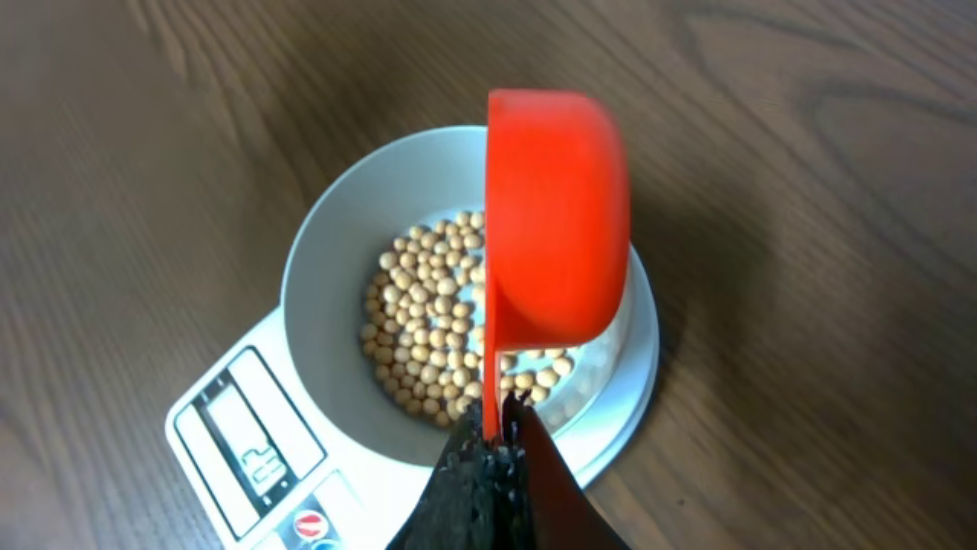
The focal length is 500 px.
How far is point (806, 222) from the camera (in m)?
0.241
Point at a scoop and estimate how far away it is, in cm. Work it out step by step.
Position in the image: (557, 200)
Opposite edges: (486, 264), (626, 266)
Size in pixels = √((626 - 486)² + (266 - 264)²) = 140 px
Actual size ≈ 2.8 cm
Depth = focal length · actual size / size in pixels = 500 · 2.8 / 140 = 10.0 cm
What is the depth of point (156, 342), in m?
0.270
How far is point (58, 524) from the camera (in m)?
0.244
